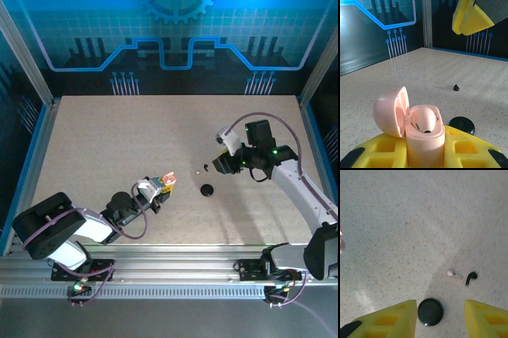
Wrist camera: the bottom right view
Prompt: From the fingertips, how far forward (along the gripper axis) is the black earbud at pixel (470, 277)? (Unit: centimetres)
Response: Approx. 16.1 centimetres.

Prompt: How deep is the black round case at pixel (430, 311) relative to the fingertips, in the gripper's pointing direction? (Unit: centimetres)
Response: Approx. 10.9 centimetres.

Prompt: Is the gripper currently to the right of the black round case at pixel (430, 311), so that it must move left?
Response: Yes.

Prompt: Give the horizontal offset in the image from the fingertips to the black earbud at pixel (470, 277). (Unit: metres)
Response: Right by 0.063 metres.

